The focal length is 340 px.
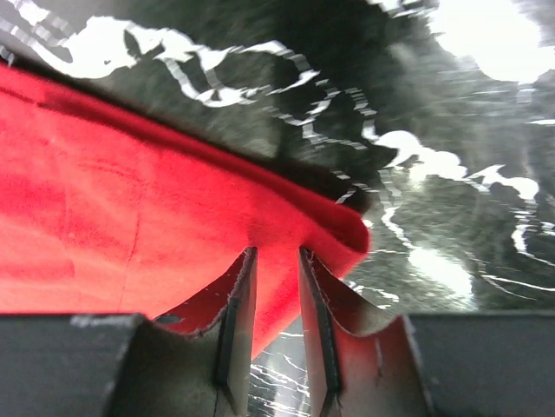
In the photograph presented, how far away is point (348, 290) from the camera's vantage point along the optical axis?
97mm

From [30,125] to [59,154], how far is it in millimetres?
14

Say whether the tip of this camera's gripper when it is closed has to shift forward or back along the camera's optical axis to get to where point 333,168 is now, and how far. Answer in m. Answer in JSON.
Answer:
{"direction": "back", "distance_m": 0.031}

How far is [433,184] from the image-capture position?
0.114m

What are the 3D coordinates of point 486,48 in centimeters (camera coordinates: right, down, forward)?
(5.1, -4.1, 8.3)

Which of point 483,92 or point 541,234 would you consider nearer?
point 483,92

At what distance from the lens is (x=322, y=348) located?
7.9 centimetres

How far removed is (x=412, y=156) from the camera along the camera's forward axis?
4.27 inches

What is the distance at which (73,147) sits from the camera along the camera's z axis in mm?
135

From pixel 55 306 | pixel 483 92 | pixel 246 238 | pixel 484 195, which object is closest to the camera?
pixel 483 92

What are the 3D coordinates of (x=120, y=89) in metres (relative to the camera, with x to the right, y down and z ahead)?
(-0.054, -0.042, 0.114)

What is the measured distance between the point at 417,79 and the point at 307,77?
3.0 cm

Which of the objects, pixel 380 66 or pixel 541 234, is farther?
pixel 541 234

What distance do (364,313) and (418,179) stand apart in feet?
0.181

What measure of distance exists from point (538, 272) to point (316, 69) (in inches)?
4.59

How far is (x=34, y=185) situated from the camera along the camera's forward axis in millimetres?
158

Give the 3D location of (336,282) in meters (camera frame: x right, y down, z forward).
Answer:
(0.017, 0.022, 0.104)

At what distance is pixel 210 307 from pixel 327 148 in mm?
63

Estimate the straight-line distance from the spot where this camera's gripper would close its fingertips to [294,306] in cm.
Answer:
4.3

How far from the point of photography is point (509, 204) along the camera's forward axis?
113 millimetres

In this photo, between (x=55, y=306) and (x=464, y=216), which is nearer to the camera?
(x=464, y=216)

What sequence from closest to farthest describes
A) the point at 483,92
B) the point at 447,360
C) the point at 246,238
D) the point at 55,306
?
1. the point at 447,360
2. the point at 483,92
3. the point at 246,238
4. the point at 55,306

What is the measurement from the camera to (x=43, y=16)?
0.334 ft

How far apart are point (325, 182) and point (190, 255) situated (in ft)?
0.270

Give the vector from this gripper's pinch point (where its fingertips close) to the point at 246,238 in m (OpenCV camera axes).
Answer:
(-0.013, -0.008, 0.002)

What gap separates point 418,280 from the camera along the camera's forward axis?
0.492 feet

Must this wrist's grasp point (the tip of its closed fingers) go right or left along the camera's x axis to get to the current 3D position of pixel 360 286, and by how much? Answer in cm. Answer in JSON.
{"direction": "right", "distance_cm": 4.0}
